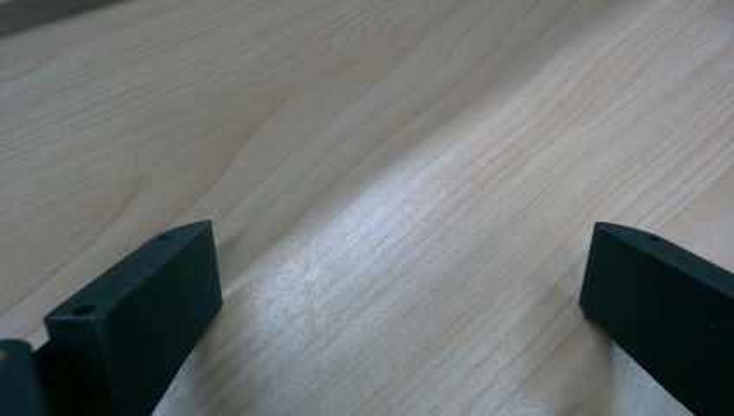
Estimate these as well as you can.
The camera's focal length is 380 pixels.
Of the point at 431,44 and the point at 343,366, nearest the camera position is the point at 343,366.
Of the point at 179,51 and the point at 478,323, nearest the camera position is the point at 478,323.
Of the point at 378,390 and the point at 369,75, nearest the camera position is the point at 378,390.
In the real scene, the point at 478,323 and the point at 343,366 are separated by 4.8cm, point to point.
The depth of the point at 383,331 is 12.7cm.
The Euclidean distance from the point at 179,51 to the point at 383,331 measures 17.7cm.
